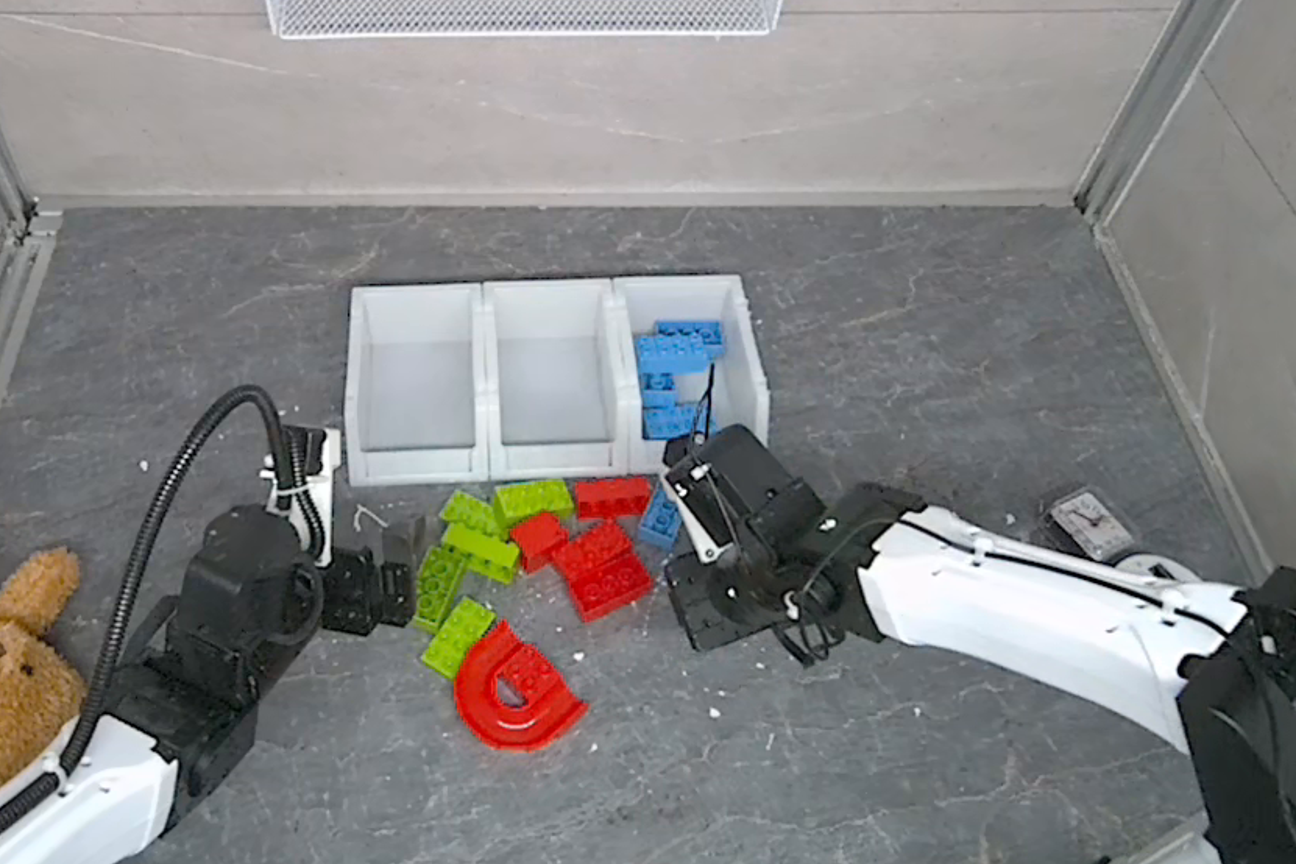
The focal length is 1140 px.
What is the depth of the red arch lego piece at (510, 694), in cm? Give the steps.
Edges: (465, 649), (556, 740)
Physical size ≈ 9.7 cm
Size in pixels = √((556 − 465)² + (740 − 649)²) = 129 px
Distance from the camera = focal length × physical size / size in pixels = 1140 × 9.7 / 129 = 85.7 cm
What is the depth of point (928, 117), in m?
1.192
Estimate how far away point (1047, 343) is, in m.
1.118
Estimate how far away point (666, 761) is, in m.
0.861
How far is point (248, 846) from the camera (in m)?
0.823
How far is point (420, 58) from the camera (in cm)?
112.3
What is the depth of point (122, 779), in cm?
56.9
